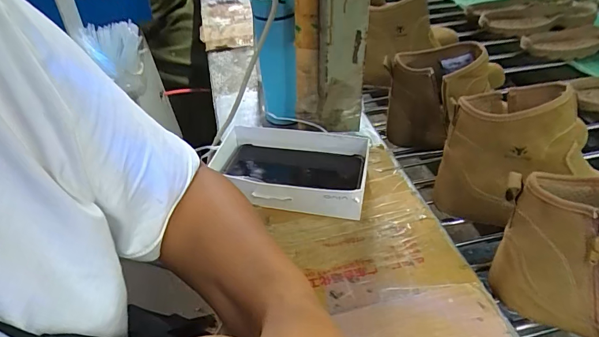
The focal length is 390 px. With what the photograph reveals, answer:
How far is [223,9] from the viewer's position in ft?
3.134

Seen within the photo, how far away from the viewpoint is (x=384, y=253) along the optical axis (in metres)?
0.416

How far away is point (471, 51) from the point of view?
52.0 centimetres

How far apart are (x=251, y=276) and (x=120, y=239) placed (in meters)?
0.098

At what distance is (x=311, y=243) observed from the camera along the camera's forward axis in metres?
0.428

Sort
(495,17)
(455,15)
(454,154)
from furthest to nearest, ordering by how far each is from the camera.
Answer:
(455,15)
(495,17)
(454,154)

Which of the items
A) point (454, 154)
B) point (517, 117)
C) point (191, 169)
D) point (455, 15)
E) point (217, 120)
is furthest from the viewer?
point (455, 15)

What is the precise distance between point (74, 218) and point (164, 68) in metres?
1.064

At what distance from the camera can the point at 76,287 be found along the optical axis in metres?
0.214

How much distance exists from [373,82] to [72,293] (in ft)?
1.885

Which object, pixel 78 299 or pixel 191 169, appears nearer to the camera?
pixel 78 299

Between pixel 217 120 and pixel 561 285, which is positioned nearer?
pixel 561 285

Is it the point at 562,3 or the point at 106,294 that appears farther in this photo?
the point at 562,3

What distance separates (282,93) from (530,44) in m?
0.595

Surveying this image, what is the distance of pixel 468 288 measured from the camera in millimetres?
379

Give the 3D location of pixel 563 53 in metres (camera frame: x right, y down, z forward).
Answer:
(0.570, -0.248, 0.843)

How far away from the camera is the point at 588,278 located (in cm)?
33.3

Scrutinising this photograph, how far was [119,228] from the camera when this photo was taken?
254 mm

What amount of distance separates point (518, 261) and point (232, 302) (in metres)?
0.281

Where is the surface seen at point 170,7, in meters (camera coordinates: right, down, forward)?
(-0.391, -0.488, 1.164)

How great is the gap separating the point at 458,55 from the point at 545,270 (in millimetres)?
300

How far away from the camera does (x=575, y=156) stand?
429 millimetres

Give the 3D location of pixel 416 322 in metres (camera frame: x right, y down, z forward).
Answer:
(0.107, 0.141, 0.353)
